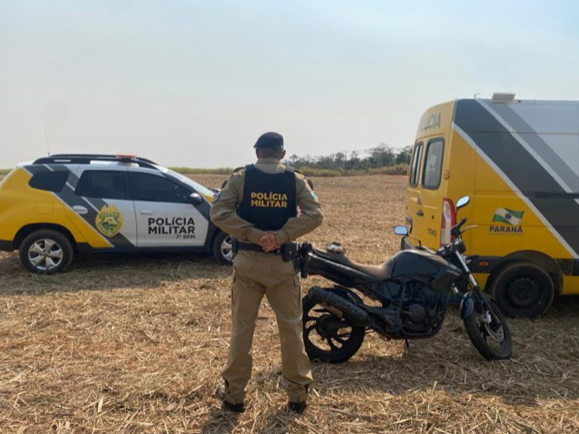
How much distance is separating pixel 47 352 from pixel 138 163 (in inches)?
159

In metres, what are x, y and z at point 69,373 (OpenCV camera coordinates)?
(-1.78, 1.27, 4.22)

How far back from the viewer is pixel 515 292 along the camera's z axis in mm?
5794

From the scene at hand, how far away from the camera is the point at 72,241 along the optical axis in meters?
7.66

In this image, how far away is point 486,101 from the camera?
5.71m

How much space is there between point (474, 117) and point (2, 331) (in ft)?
17.7

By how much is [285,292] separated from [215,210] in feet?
2.44

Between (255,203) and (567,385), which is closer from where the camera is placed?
(255,203)

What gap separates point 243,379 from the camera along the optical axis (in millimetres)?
3611

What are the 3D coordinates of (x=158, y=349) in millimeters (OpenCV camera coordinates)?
(-1223, 1235, 4841)

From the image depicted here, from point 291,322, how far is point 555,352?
293 cm

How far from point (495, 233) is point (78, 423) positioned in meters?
4.42

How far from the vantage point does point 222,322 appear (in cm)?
560

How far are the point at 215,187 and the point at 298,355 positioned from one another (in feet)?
68.8

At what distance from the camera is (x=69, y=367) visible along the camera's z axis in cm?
434

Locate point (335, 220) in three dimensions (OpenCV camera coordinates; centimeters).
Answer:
(119, 10, 1335)

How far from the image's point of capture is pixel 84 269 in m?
7.90

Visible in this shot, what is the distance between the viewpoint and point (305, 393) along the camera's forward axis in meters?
3.66

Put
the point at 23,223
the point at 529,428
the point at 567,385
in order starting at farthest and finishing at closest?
1. the point at 23,223
2. the point at 567,385
3. the point at 529,428

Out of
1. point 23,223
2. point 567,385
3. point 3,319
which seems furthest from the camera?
point 23,223

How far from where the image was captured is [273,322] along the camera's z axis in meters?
5.66

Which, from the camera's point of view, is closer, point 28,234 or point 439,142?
point 439,142

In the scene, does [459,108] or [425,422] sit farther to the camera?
[459,108]
